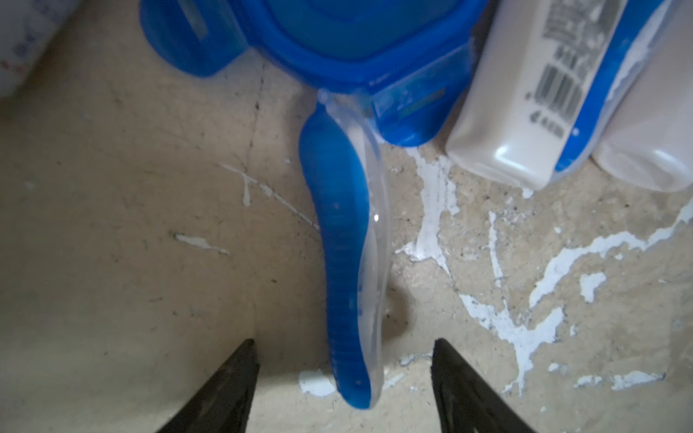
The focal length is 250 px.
From the lens, the bottle seen at (528, 92) is about 6.9 centimetres away.
The depth of point (621, 108) minus the depth of the blue lid seen at (338, 36) comes out to 2.1 centimetres.
Along the camera's viewing axis, the toothbrush handle seen at (338, 226) is 8.0 centimetres out.
